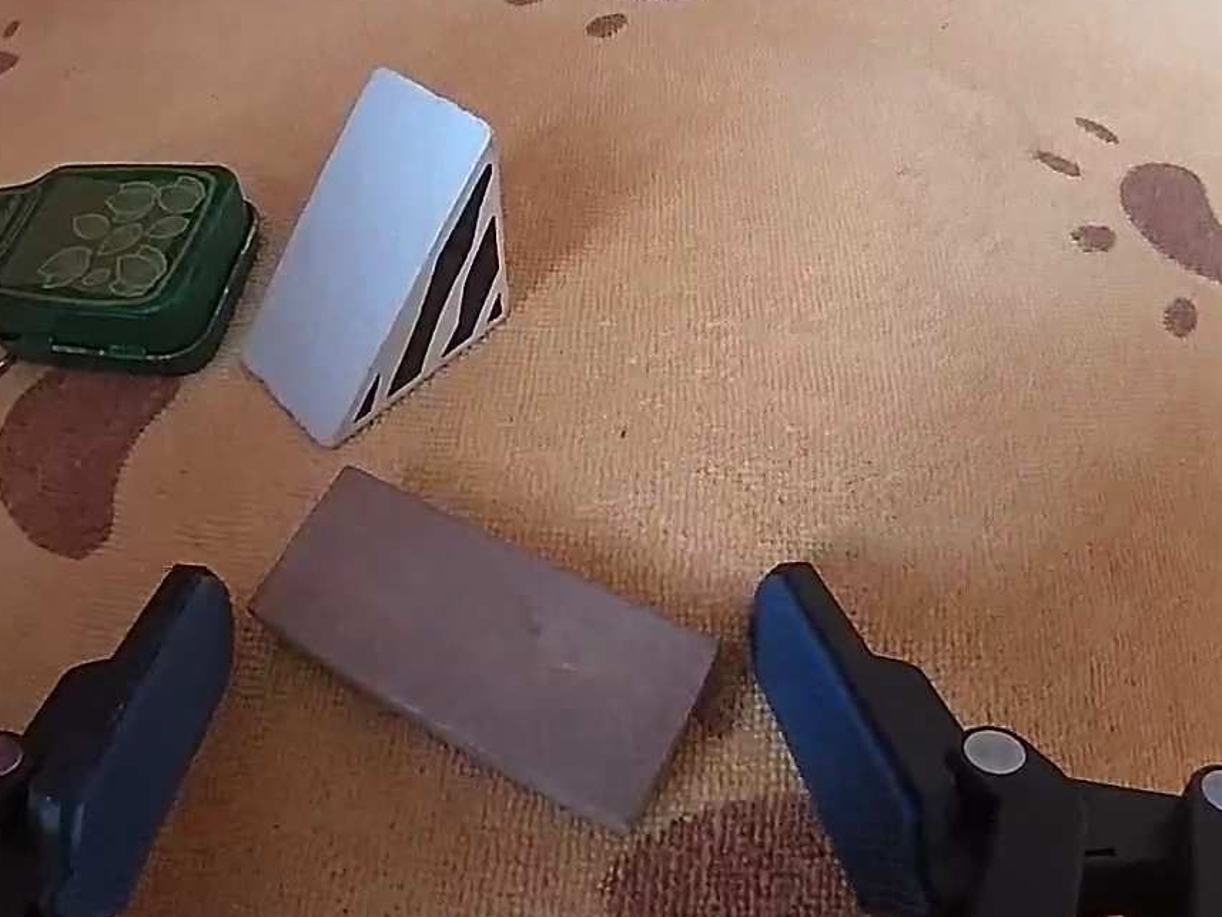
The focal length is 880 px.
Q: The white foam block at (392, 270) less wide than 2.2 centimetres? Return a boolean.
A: False
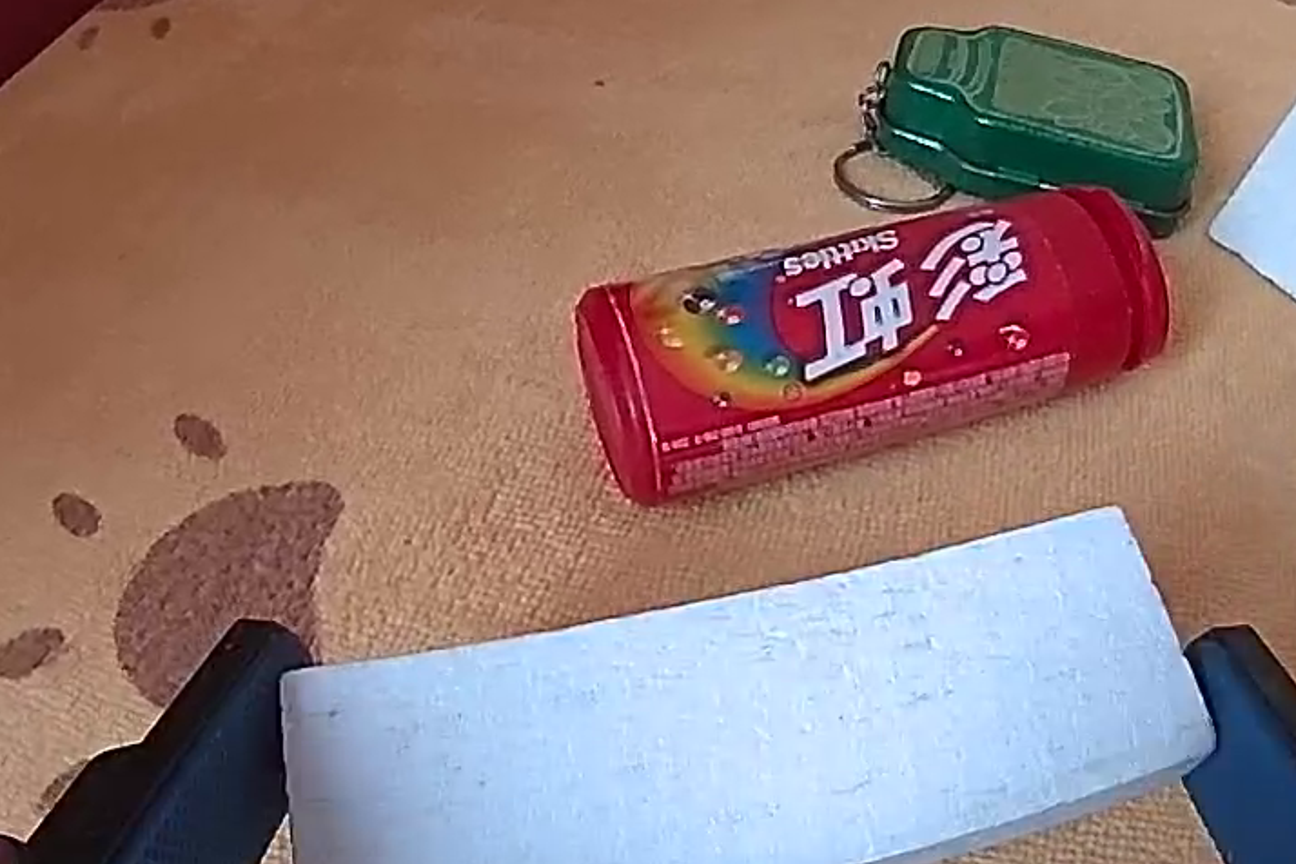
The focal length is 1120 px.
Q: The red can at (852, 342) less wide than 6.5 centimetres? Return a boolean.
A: True
